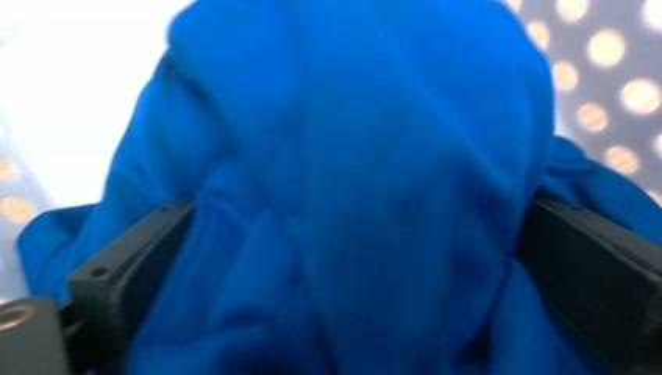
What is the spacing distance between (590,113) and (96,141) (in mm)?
151

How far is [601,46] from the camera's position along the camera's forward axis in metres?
0.08

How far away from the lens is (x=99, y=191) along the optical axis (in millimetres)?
109

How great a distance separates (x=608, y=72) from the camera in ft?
0.28

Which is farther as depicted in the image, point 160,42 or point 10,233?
point 160,42

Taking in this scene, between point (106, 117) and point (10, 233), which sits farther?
point (106, 117)

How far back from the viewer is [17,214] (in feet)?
0.32

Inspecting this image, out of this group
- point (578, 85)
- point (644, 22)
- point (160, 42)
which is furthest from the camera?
point (160, 42)

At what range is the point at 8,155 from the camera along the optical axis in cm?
10.5

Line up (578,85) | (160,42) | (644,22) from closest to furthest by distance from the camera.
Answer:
1. (644,22)
2. (578,85)
3. (160,42)

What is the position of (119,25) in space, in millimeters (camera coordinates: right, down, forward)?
(-73, -56, 115)

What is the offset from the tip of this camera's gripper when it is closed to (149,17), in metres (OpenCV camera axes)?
(-0.072, -0.066, 0.002)

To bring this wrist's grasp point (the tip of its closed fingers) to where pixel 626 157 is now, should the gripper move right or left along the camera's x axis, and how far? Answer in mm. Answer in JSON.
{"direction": "right", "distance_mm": 70}

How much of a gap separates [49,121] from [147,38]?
4.3 cm

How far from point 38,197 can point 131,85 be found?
46mm

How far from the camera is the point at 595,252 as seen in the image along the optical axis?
0.207 feet

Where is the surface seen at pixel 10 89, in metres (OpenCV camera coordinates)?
(-0.108, -0.033, 0.113)

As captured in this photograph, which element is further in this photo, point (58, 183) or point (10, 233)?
point (58, 183)

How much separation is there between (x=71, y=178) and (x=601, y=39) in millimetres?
157

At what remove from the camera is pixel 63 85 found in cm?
11.3

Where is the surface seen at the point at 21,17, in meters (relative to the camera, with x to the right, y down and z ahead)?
(-0.104, -0.057, 0.113)

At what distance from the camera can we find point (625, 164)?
9.2 cm

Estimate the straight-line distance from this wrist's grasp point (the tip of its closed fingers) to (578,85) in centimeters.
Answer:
7.2

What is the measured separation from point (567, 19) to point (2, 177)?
0.16m

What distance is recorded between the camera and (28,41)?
11.5cm
